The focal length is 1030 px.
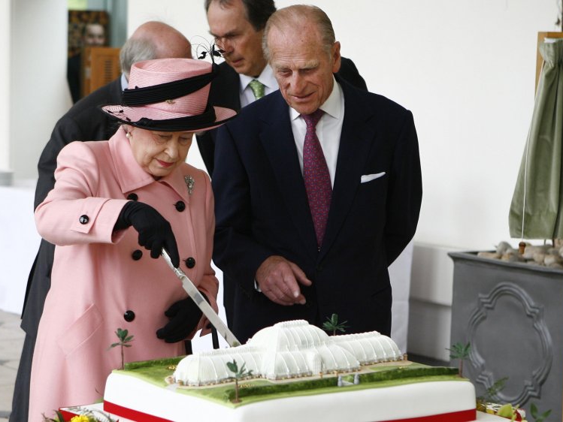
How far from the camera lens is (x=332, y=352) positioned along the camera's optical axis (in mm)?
1888

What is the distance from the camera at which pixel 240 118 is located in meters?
3.07

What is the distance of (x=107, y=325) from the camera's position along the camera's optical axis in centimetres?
230

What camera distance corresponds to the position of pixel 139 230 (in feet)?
6.76

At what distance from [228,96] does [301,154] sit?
86 cm

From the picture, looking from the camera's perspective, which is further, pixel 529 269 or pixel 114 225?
pixel 529 269

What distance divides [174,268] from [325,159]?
38.6 inches

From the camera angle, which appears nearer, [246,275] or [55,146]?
[246,275]

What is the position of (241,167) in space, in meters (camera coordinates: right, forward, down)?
(-0.12, 2.99, -0.13)

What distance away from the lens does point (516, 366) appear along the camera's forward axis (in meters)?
4.96

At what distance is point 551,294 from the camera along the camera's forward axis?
4840 mm

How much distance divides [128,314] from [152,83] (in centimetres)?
52

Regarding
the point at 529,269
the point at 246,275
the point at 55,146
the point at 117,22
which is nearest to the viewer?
the point at 246,275

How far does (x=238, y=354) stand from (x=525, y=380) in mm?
3416

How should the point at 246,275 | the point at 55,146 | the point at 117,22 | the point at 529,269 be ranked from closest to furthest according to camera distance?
1. the point at 246,275
2. the point at 55,146
3. the point at 529,269
4. the point at 117,22

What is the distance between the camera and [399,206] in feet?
10.1

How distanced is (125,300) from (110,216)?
26cm

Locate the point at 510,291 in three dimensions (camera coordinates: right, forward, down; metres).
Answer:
(1.12, 5.01, 0.39)

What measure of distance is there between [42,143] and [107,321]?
932 cm

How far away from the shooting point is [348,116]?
2975 millimetres

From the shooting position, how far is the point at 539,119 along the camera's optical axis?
12.2 ft

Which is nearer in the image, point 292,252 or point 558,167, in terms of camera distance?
point 292,252

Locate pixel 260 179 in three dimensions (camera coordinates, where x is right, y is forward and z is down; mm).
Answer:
(-60, 2943, -90)
